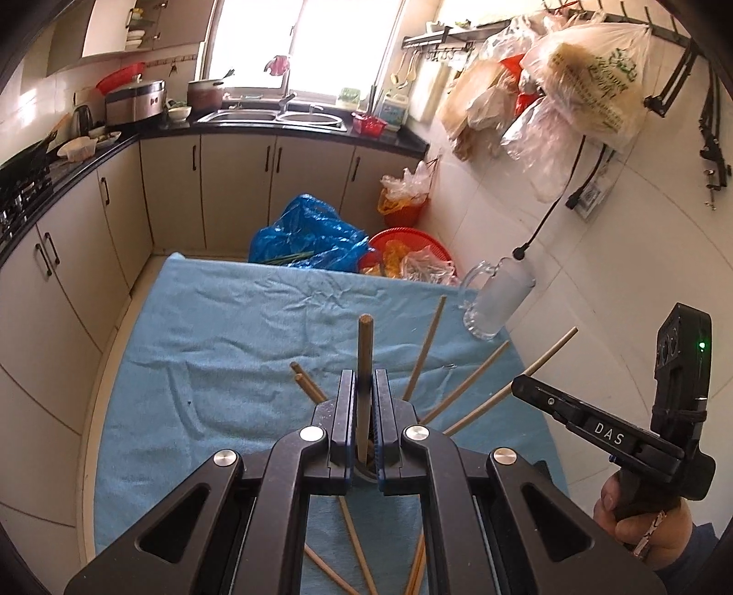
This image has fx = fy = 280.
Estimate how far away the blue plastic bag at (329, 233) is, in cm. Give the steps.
Physical size ≈ 28.8 cm
Edges: (267, 227), (368, 238)
Size in the image = √((368 - 267)² + (238 - 227)²) = 102 px
Depth = focal length × physical size / size in the image = 280 × 28.8 / 102 = 79.1 cm
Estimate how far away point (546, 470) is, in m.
0.338
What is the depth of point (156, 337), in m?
0.339
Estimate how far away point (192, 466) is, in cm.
24.5
